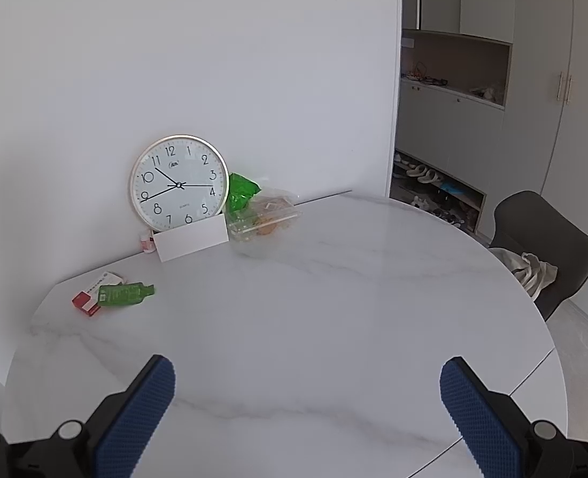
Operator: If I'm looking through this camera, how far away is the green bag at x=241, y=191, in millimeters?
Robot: roughly 873mm
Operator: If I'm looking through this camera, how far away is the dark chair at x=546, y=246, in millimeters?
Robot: roughly 829mm
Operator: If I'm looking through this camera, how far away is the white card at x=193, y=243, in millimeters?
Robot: roughly 818mm
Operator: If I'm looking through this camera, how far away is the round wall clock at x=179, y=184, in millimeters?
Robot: roughly 788mm
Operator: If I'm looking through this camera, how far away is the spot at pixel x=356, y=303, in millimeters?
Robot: roughly 659mm
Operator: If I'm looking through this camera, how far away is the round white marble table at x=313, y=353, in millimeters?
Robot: roughly 562mm
